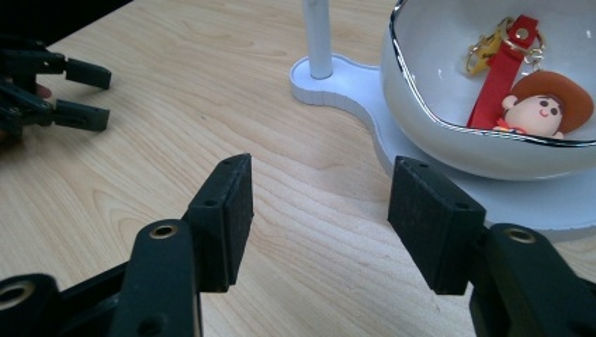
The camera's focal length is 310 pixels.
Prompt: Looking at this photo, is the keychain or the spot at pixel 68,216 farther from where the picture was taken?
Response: The spot at pixel 68,216 is the more distant one.

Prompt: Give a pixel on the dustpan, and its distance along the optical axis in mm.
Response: This photo doesn't show any dustpan.

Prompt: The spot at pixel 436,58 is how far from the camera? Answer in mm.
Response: Its depth is about 216 millimeters.

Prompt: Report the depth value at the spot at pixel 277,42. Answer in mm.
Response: Somewhere near 341 millimeters.

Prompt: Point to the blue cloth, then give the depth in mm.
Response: This image doesn't seem to have a blue cloth in it.

